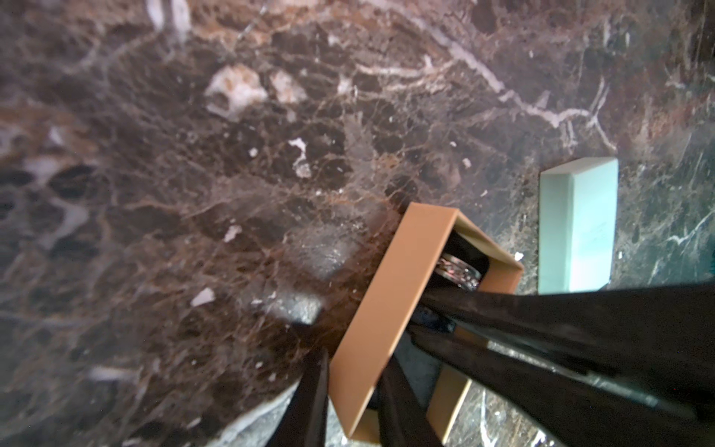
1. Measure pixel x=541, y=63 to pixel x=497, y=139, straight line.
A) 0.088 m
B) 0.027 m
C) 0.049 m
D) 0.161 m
C
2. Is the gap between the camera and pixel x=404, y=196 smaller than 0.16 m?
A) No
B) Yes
B
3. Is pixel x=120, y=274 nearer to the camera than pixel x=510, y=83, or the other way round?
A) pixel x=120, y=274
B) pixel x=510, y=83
A
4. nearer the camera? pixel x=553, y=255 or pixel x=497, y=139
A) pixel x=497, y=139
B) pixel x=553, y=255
A
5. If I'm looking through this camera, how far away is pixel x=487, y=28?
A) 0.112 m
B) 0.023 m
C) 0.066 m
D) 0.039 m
A
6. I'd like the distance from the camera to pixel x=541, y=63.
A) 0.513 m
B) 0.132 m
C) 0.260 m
B
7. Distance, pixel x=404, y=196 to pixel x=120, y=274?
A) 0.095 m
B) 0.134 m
A
